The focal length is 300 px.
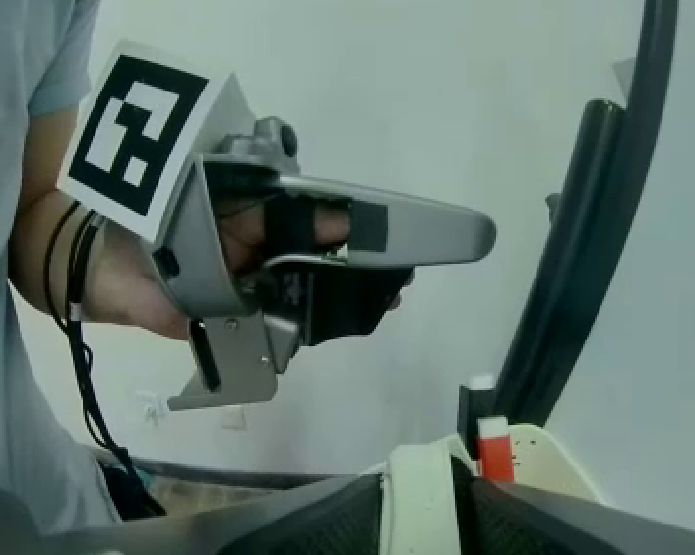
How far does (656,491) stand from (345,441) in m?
0.979

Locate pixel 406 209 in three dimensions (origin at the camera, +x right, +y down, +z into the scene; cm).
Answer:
(2.4, -2.9, 12.4)

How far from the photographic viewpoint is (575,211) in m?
0.110

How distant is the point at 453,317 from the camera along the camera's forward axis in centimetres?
77.3

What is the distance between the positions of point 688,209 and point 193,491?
160.6 cm

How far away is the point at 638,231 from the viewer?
8.3 cm

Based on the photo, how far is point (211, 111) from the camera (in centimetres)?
11.2

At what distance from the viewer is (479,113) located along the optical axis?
2.097 ft

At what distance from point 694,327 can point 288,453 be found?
1.096 meters

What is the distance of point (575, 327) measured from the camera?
10.8 cm

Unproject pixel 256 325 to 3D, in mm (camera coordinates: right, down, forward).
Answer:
(-44, 22, 145)

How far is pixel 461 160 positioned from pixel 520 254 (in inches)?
11.68

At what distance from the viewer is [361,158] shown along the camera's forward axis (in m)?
0.684

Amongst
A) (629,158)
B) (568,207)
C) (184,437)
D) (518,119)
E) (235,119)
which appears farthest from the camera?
(184,437)

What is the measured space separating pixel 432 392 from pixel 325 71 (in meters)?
0.893

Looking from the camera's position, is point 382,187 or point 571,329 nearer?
point 571,329

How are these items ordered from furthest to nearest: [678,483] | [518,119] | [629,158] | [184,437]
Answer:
[184,437]
[518,119]
[629,158]
[678,483]

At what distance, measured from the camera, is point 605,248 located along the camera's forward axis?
9.8 centimetres

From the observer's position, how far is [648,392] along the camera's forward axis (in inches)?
2.63

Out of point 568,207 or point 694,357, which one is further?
point 568,207

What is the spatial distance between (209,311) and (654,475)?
189 millimetres

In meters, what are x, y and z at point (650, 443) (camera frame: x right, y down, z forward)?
(0.107, 0.058, 0.060)

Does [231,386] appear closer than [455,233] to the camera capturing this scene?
No
